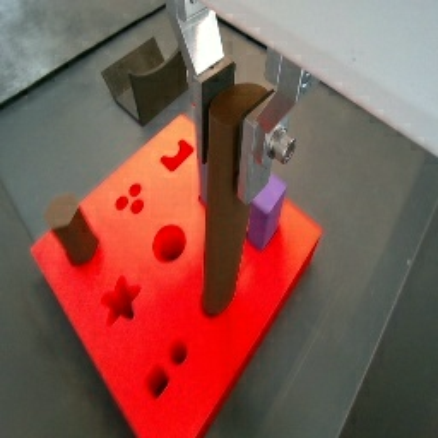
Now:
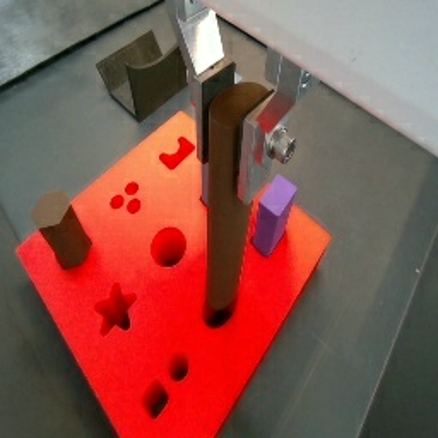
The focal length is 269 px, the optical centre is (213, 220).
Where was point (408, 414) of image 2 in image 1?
[391, 394]
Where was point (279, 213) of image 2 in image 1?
[269, 210]
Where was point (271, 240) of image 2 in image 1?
[263, 235]
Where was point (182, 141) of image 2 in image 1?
[182, 143]
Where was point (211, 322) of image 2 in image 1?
[208, 312]
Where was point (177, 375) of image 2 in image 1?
[176, 360]
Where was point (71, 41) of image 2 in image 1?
[77, 51]
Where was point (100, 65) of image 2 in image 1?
[105, 73]
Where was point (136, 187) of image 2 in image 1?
[139, 188]
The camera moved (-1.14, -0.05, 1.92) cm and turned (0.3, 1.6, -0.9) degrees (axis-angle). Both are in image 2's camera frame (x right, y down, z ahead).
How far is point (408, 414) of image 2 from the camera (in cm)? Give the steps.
Same point in image 1: (391, 394)
Lens distortion: small, but non-square pixels can throw off triangulation
Depth by eye ≈ 21.5 cm
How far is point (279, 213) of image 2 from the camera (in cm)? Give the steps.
Same point in image 1: (269, 210)
Lens distortion: small
With the camera's turn undone = (269, 210) rotated by (-0.3, -1.6, 0.9) degrees = (261, 212)
Disparity in x = 261 − 279 = -18 px
Pixels from centre = 261 − 213 = 48 px
Depth = (focal length × move right − pixels from centre × move ahead) ÷ disparity = (269 × (-1.14) − 48 × 1.92) ÷ (-18) = (-306.66 − 92.16) ÷ (-18) = -398.82 ÷ (-18) = 22.2 cm
